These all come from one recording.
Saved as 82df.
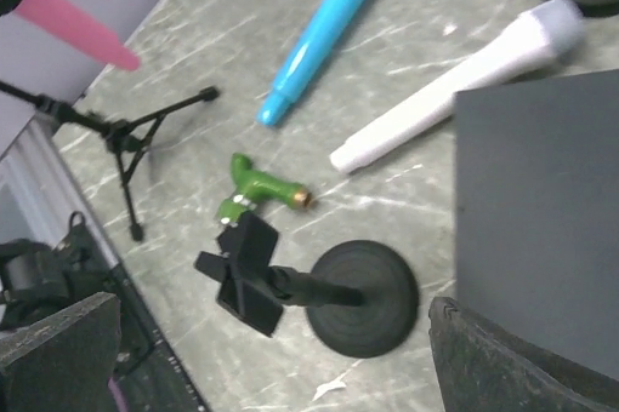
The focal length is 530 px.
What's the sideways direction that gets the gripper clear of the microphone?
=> left
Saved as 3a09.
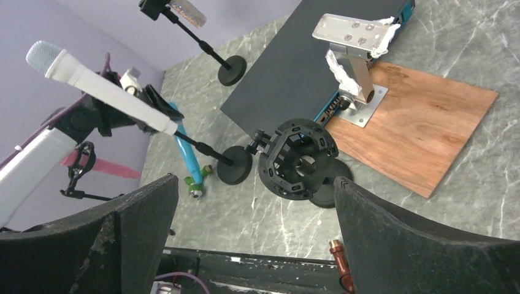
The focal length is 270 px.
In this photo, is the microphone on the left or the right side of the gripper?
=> left
